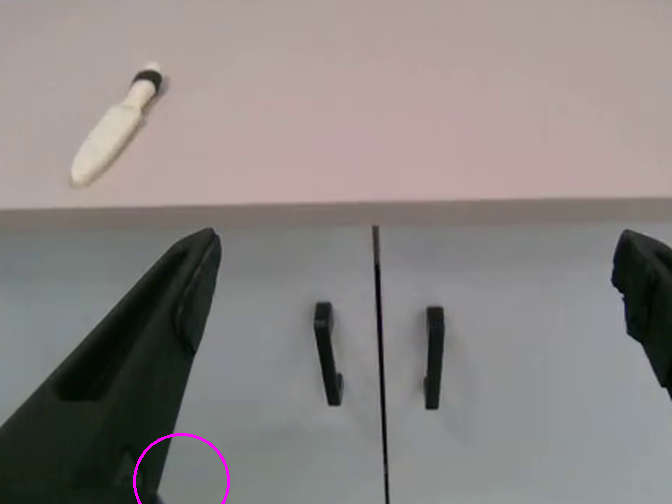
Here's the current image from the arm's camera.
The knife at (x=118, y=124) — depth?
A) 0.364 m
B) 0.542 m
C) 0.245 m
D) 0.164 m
A
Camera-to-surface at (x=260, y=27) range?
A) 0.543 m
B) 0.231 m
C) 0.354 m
A
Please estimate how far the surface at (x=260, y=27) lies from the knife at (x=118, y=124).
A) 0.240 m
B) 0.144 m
A
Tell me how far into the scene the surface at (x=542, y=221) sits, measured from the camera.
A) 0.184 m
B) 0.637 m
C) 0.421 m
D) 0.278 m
D
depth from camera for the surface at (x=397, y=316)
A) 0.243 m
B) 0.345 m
B
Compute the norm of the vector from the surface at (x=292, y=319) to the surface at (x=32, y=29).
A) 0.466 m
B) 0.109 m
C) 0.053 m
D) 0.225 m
A
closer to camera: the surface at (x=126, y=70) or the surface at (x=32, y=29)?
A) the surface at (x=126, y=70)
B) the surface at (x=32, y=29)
A
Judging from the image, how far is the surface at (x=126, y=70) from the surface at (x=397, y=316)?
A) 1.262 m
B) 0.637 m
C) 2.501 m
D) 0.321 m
D
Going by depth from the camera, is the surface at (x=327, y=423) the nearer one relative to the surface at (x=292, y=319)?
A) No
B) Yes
A
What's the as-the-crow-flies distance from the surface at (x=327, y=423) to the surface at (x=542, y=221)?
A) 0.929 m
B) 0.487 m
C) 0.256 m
C
